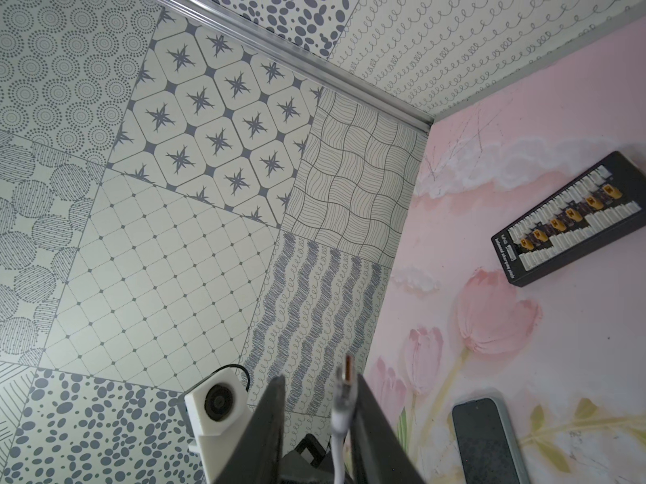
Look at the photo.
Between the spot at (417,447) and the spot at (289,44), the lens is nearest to the spot at (417,447).
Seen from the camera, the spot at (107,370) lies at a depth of 501 mm.
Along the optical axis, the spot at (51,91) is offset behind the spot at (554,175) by 114 mm.
